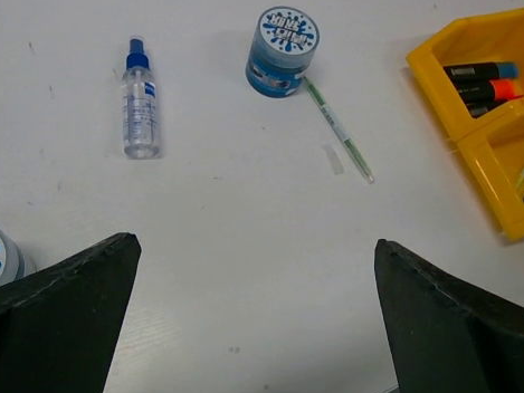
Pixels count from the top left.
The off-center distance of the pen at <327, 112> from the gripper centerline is 6.6 cm to the right.
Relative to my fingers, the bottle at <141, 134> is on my left.
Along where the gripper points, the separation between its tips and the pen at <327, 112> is 29.9 cm.
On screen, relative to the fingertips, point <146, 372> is lower.
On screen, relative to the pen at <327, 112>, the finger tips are lower.
